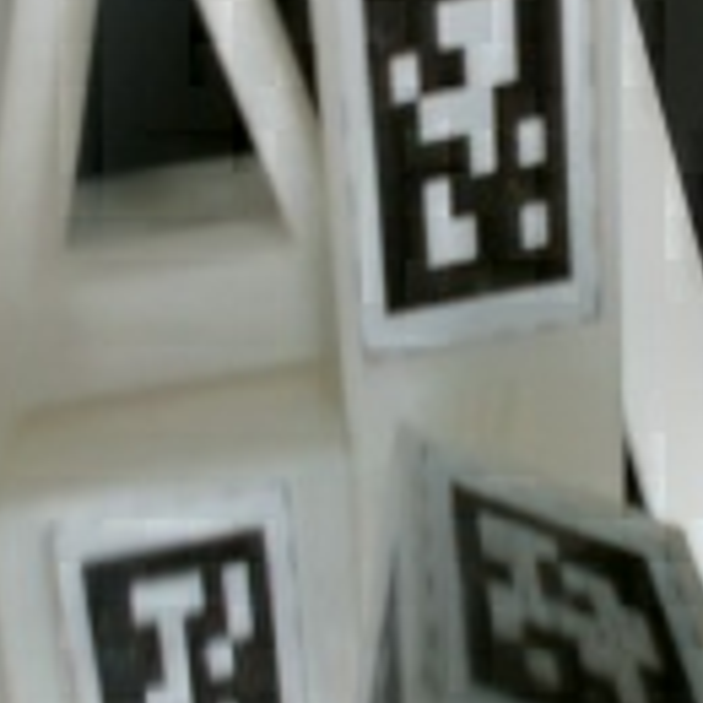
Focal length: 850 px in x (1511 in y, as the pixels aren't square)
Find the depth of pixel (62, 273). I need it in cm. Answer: 9.9 centimetres
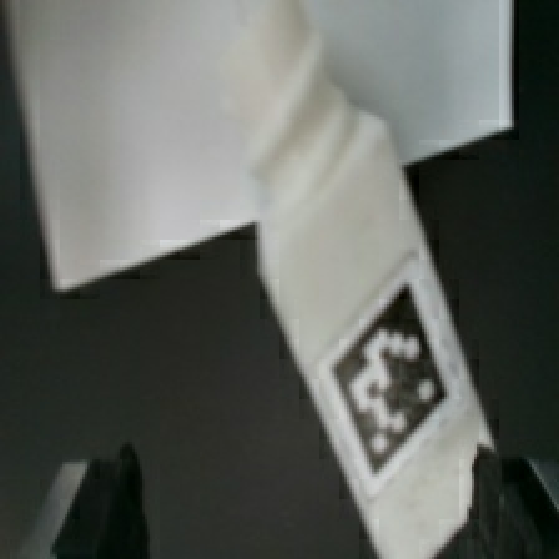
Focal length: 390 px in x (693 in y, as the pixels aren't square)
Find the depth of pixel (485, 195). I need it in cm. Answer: 11.8 centimetres
